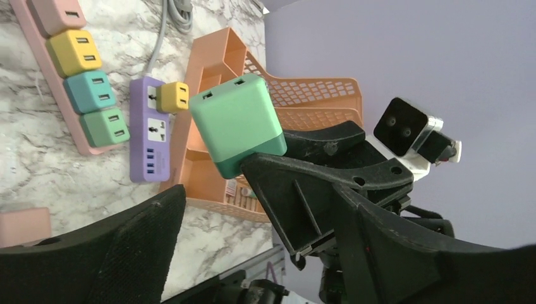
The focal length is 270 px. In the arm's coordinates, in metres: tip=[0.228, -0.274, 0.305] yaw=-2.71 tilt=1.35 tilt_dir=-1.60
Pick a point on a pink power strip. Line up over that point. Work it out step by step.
Pink power strip: at (36, 40)
Where the gripper would land: (257, 189)
Gap right in the image ≈ -0.007 m
Gap up in the image ≈ 0.168 m
Image right, in the arm's axes = (cos(yaw), sin(yaw)) = (cos(-2.71), sin(-2.71)) = (-0.908, -0.418)
Image up, in the arm's axes = (-sin(yaw), cos(yaw)) = (0.418, -0.908)
Move = gap right * image right + gap up * image up = -0.007 * (-0.908, -0.418) + 0.168 * (0.418, -0.908) = (0.077, -0.150) m
Target = tip + move = (0.228, -0.274) + (0.077, -0.150) = (0.305, -0.424) m
Distance to move = sqrt(0.077^2 + (-0.150)^2) = 0.169 m
Already lined up (within 0.02 m)? 0.169 >= 0.02, so no
